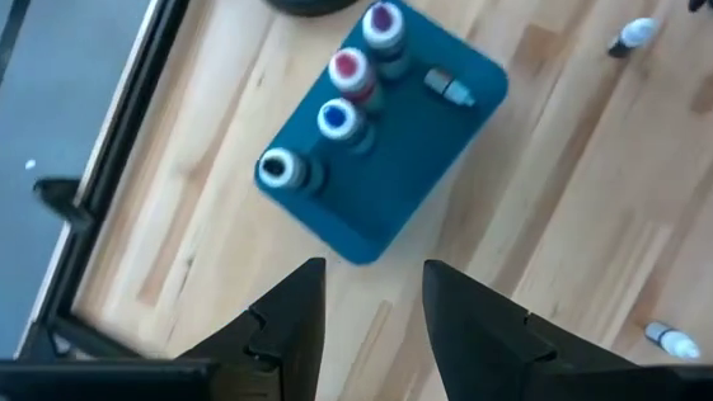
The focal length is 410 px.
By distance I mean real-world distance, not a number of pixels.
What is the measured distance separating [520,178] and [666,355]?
0.186 meters

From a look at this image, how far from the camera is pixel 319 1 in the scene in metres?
0.372

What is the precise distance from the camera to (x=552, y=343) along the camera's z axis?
65mm

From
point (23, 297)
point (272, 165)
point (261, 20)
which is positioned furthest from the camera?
point (23, 297)

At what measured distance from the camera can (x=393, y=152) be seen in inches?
14.96

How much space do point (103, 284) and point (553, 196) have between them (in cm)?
45.6

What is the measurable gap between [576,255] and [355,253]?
7.40 inches

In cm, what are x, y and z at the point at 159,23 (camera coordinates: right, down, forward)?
(-19.8, -17.8, 40.8)

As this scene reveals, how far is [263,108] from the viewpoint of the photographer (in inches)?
15.86

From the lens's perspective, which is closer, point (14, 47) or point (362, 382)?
point (362, 382)

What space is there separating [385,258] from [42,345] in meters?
0.371

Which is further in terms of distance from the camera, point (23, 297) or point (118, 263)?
point (23, 297)

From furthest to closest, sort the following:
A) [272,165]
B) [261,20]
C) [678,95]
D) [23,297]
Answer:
1. [23,297]
2. [261,20]
3. [678,95]
4. [272,165]

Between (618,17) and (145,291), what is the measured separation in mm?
511

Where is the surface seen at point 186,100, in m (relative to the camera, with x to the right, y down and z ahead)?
(-0.175, -0.102, 0.417)

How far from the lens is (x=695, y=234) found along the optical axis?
33.8cm

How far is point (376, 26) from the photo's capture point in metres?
0.287

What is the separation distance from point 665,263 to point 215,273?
401 millimetres

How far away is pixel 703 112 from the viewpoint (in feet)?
1.116

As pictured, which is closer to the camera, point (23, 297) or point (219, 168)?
point (219, 168)

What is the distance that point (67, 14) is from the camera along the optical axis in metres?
1.369

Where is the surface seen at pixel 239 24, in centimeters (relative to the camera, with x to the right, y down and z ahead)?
(-11.7, -17.5, 40.9)

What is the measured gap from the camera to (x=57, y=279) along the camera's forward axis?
0.419 meters
